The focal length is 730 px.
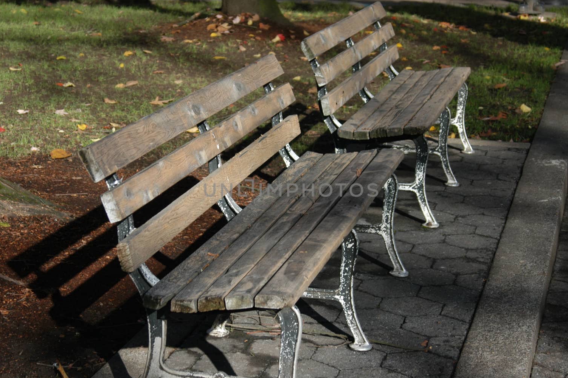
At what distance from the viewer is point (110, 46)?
8592 millimetres

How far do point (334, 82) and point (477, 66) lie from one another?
179 cm

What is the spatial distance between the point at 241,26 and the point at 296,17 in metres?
1.39

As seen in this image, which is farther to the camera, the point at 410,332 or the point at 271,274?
the point at 410,332

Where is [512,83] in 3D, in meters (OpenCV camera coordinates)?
(2.33, -1.07, 7.39)

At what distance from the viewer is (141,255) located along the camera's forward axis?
259cm

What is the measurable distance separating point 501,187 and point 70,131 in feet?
11.2

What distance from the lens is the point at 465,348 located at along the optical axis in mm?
3141

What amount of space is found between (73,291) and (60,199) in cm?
113

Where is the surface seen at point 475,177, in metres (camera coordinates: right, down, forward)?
(1.40, -0.08, 5.33)

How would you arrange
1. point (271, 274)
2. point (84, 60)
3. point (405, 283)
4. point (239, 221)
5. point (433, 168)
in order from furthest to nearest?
point (84, 60), point (433, 168), point (405, 283), point (239, 221), point (271, 274)

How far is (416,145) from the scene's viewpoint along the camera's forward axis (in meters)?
4.33

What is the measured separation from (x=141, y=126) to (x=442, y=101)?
97.3 inches

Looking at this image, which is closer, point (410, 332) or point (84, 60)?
point (410, 332)

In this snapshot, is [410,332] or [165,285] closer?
[165,285]

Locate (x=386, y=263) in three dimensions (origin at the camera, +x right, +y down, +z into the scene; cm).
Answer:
(58, 42, 413)

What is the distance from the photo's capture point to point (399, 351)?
325 centimetres

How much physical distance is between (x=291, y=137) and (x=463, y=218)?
138cm

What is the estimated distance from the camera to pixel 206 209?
310cm

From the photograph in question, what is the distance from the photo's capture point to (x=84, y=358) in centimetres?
320

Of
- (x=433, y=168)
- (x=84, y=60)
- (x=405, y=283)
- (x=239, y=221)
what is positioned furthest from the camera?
(x=84, y=60)

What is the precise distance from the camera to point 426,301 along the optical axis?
3675 mm

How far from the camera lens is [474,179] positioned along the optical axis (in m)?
5.29
